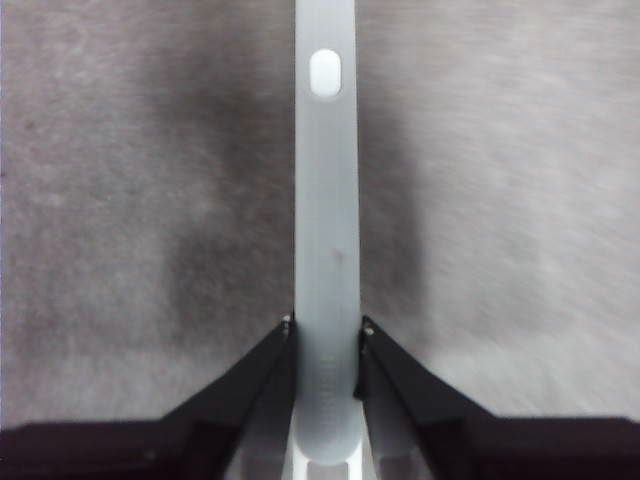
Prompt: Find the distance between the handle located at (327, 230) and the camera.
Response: Around 4.7 inches.

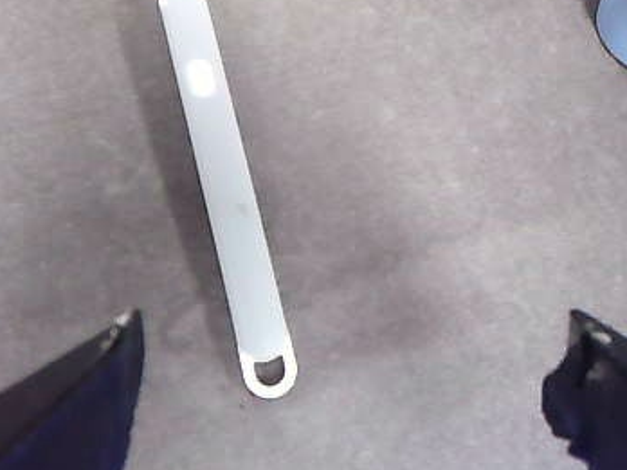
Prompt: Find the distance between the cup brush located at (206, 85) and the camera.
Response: Around 12.6 inches.

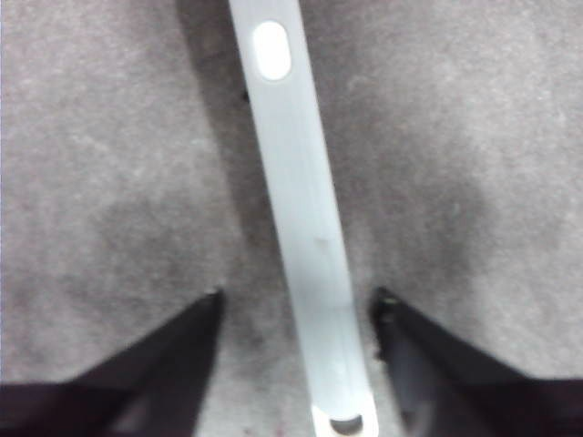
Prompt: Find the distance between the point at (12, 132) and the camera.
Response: Around 5.3 inches.

